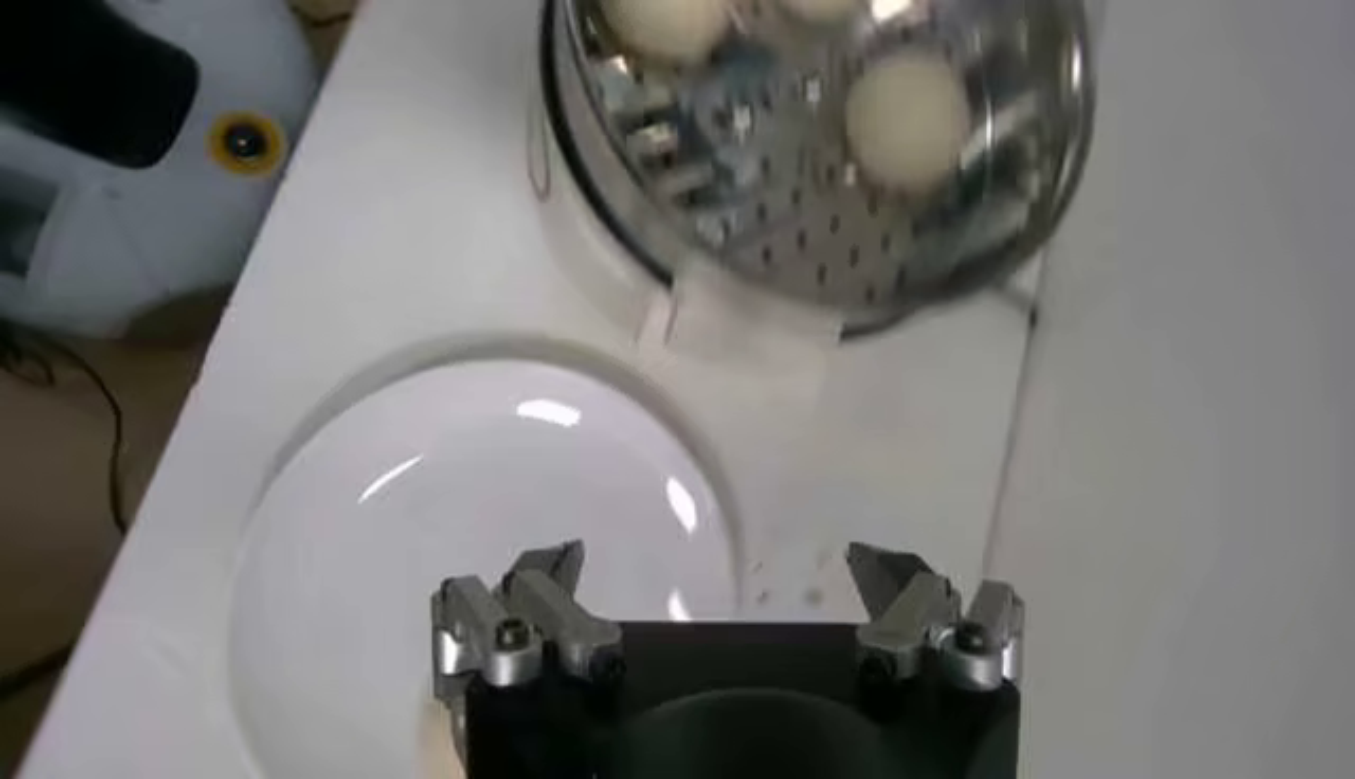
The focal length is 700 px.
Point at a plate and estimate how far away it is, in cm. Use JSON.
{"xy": [500, 458], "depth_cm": 46.8}
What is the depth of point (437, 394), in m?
0.445
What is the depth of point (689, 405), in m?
0.520
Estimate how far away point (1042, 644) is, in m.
0.513
